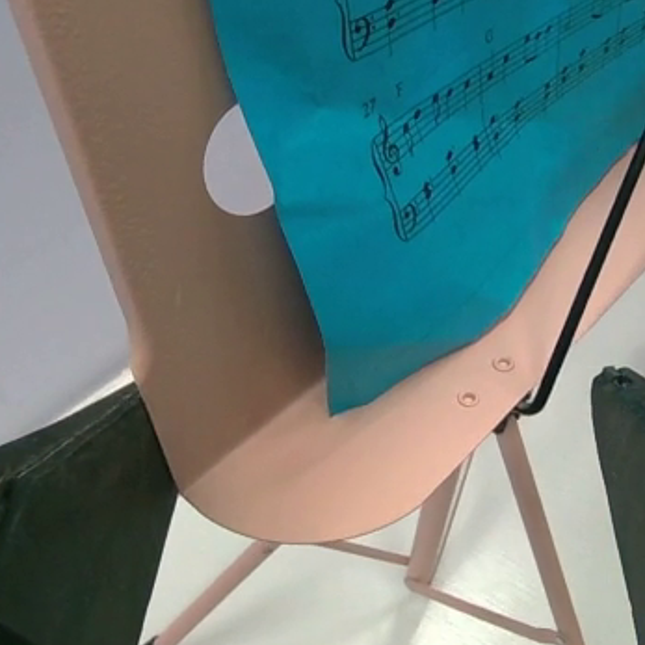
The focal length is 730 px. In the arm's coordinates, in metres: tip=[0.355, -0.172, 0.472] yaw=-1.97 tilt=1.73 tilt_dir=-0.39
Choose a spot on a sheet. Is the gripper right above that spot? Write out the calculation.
Sheet: pixel (448, 15)
Where the gripper would land: (394, 432)
Offset right in the picture ≈ 0.007 m
Offset up in the picture ≈ 0.047 m
Picture right, in the arm's axes = (cos(yaw), sin(yaw)) = (cos(-1.97), sin(-1.97)) = (-0.389, -0.921)
Picture up, in the arm's axes = (-sin(yaw), cos(yaw)) = (0.921, -0.389)
Move = offset right * picture right + offset up * picture up = 0.007 * (-0.389, -0.921) + 0.047 * (0.921, -0.389) = (0.041, -0.025) m
Goal = tip + move = (0.355, -0.172) + (0.041, -0.025) = (0.396, -0.197) m
Distance to move = sqrt(0.041^2 + (-0.025)^2) = 0.048 m
Lined up (within 0.02 m)? 0.048 >= 0.02, so no
